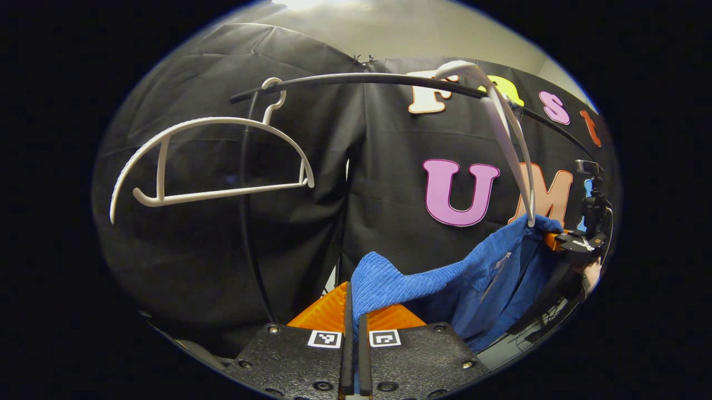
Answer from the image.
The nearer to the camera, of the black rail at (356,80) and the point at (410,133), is the black rail at (356,80).
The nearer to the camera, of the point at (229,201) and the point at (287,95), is the point at (229,201).
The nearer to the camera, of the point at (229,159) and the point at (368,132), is the point at (229,159).
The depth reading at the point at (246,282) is 0.440 m.
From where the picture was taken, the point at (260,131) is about 0.436 m away.
